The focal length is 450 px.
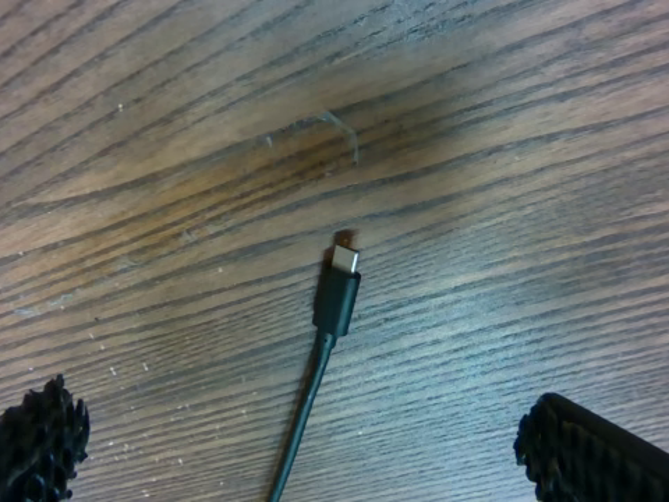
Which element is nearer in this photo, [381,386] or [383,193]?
[383,193]

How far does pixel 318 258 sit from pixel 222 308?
0.121ft

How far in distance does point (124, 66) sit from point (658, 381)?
0.192m

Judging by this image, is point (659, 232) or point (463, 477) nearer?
point (659, 232)

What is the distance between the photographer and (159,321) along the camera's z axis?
0.151 m

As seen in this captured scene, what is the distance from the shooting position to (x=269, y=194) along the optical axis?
13.5 centimetres

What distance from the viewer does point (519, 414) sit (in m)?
0.157

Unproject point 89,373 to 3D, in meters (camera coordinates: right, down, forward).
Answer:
(-0.089, 0.044, 0.160)

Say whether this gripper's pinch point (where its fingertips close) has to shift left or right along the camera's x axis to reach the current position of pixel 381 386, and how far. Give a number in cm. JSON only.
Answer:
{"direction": "right", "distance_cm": 2.0}

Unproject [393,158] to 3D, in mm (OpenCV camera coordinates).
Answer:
(17, -27, 130)

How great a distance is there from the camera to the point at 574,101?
0.124 m

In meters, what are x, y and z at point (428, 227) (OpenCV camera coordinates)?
(0.028, -0.007, 0.137)

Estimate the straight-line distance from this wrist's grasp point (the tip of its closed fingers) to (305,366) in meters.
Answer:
0.060

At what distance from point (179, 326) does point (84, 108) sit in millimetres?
75

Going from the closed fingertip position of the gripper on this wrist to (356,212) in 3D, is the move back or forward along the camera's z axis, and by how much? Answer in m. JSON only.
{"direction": "forward", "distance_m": 0.041}

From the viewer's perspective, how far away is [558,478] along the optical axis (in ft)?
0.291

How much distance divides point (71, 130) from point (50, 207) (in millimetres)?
26

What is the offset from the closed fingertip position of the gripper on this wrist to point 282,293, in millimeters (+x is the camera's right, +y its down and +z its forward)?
(-12, -21, 51)

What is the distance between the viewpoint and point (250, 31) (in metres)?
0.120

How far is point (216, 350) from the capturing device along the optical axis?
154mm

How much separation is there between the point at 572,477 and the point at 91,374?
0.152m

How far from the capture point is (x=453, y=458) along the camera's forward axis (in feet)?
0.541

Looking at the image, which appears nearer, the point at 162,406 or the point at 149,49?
the point at 149,49

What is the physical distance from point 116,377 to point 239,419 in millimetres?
47

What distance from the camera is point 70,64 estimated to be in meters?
0.125
